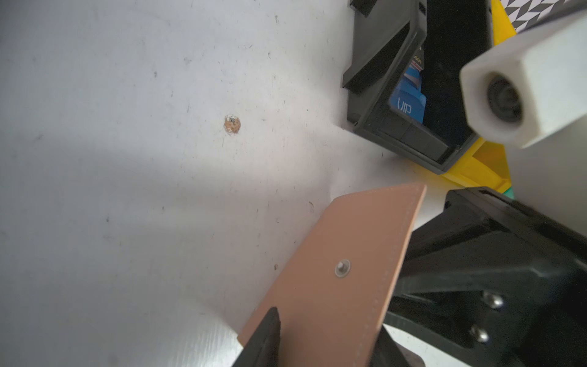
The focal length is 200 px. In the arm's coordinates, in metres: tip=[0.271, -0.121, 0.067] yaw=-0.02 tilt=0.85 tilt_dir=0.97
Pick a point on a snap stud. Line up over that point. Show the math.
Snap stud: at (342, 270)
Where the gripper would land: (309, 311)
Error right in the picture ≈ 0.014 m
Error up in the picture ≈ 0.017 m
Picture right, in the arm's axes = (cos(yaw), sin(yaw)) = (cos(-0.02), sin(-0.02)) = (1.000, -0.020)
Picture up, in the arm's axes = (-sin(yaw), cos(yaw)) = (0.020, 1.000)
Move = error right × picture right + error up × picture up = 0.014 × (1.000, -0.020) + 0.017 × (0.020, 1.000) = (0.014, 0.017) m
Target = tip + move = (0.271, -0.121) + (0.014, 0.017) = (0.285, -0.104) m
Distance to move = √(0.014² + 0.017²) = 0.022 m
Lined up already (within 0.02 m)? 0.022 ≥ 0.02, so no
